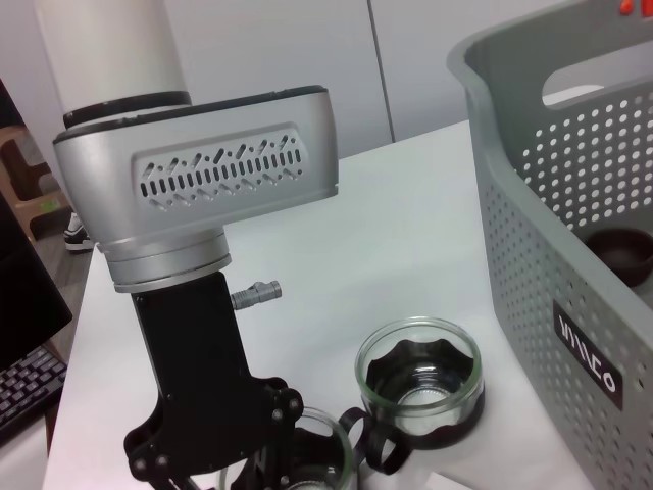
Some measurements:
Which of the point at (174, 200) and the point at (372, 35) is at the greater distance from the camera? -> the point at (372, 35)
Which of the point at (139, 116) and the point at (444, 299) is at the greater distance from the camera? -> the point at (444, 299)
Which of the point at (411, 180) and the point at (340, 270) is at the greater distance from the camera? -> the point at (411, 180)
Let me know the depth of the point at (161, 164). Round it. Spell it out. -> twenty-four centimetres
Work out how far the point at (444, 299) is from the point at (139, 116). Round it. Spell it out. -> thirty centimetres
